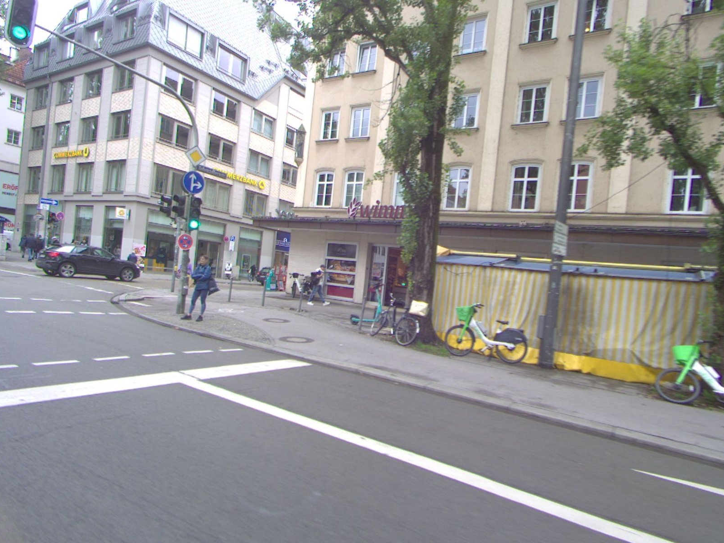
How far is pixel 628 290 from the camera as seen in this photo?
351 inches

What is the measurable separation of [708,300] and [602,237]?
6.22 m

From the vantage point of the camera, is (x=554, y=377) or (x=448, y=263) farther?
(x=448, y=263)

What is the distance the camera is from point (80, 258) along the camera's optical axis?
21.0 metres

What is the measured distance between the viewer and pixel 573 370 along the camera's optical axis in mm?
8966

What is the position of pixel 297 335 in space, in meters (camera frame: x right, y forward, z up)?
(-1.52, 10.60, -1.45)

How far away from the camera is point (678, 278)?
8443 millimetres

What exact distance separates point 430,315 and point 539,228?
20.3 feet

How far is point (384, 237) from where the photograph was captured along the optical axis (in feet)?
64.5

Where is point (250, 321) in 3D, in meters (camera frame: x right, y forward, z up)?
(-3.03, 12.35, -1.33)

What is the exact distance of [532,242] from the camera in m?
16.1

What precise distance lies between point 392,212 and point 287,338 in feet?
30.5

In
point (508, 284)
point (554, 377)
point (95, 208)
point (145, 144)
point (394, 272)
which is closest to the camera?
point (554, 377)

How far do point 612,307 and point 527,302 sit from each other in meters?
1.71

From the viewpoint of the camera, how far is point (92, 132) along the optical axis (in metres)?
35.4

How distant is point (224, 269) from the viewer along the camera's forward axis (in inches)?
1479

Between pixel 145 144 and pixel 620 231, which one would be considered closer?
pixel 620 231

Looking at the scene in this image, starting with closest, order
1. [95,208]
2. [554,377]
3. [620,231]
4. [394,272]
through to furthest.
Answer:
1. [554,377]
2. [620,231]
3. [394,272]
4. [95,208]

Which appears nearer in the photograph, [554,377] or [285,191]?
[554,377]

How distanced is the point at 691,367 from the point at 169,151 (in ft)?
109

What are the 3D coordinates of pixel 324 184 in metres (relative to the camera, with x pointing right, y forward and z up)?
(-1.80, 22.14, 4.10)

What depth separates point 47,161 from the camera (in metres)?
38.7

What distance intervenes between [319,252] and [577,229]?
11.8 m
